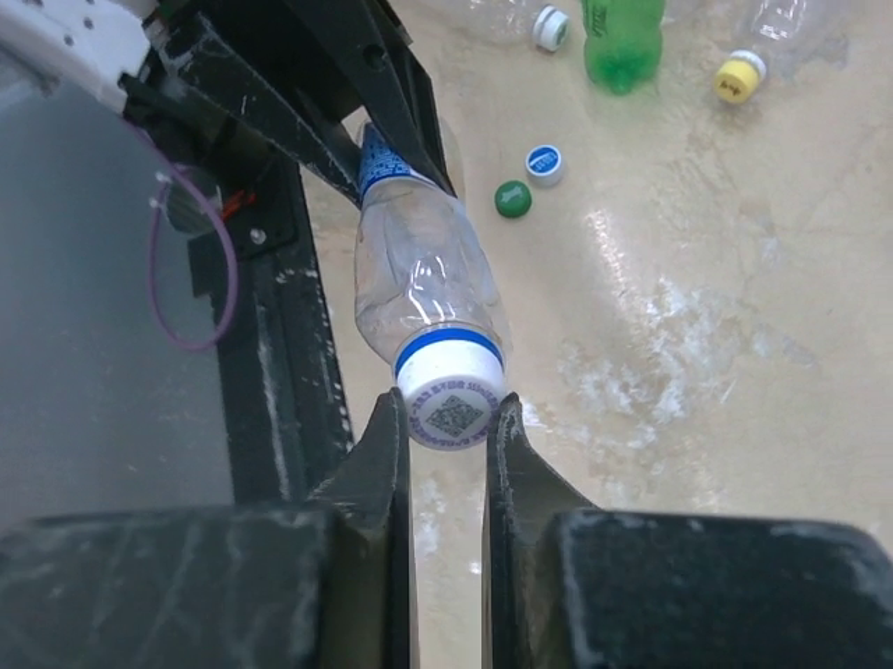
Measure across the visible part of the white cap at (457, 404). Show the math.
Real size ~ 3.2 cm
Edges: (439, 330), (468, 446)
Size in the image = sqrt((468 - 439)**2 + (446 - 330)**2) = 120 px
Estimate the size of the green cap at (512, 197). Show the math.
Real size ~ 3.1 cm
Edges: (512, 180), (512, 218)
Size in the image = 218 - 180 = 38 px
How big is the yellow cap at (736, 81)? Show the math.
Real size ~ 2.9 cm
Edges: (719, 68), (752, 93)
Size in the image = sqrt((752 - 719)**2 + (93 - 68)**2) = 41 px
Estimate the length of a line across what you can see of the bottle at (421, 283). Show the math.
Real size ~ 4.6 cm
Edges: (356, 307), (486, 261)
Size in the image = sqrt((486 - 356)**2 + (307 - 261)**2) = 138 px
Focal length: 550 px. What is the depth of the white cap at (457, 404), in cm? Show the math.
Depth = focal length * real size / size in the image = 550 * 3.2 / 120 = 14.7 cm
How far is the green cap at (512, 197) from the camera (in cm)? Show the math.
Depth = focal length * real size / size in the image = 550 * 3.1 / 38 = 44.9 cm
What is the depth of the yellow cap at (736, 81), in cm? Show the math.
Depth = focal length * real size / size in the image = 550 * 2.9 / 41 = 38.9 cm
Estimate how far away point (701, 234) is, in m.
0.409
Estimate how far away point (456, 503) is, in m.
0.404
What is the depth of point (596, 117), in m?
0.460
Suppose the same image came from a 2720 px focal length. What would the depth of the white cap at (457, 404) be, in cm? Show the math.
Depth = focal length * real size / size in the image = 2720 * 3.2 / 120 = 72.5 cm
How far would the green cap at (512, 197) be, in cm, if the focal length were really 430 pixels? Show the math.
Depth = focal length * real size / size in the image = 430 * 3.1 / 38 = 35.1 cm
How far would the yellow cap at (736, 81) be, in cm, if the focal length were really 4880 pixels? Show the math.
Depth = focal length * real size / size in the image = 4880 * 2.9 / 41 = 345.2 cm
